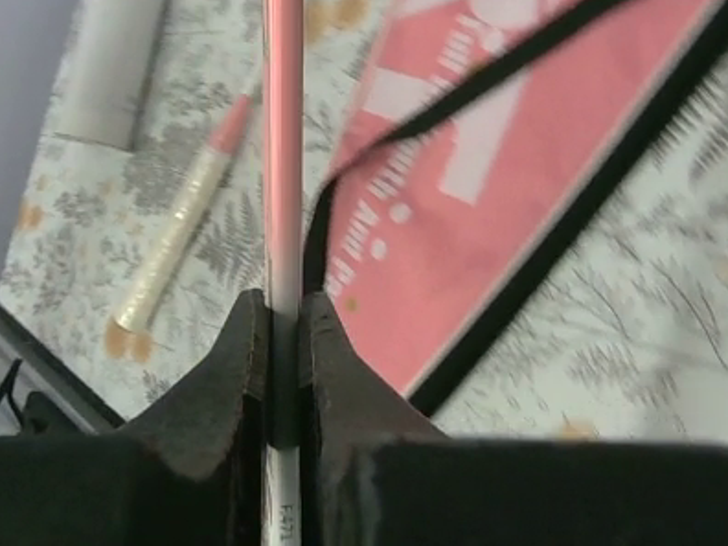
- which farther the spot at pixel (420, 212) or the spot at pixel (254, 247): The spot at pixel (254, 247).
- camera depth of the spot at pixel (625, 331): 13.3 in.
- camera proximity the spot at pixel (363, 65) vs the spot at pixel (179, 102): The spot at pixel (363, 65).
- the spot at pixel (26, 26) camera depth: 29.6 in.
- direct distance the spot at pixel (420, 212)–the spot at pixel (26, 26): 23.2 in.
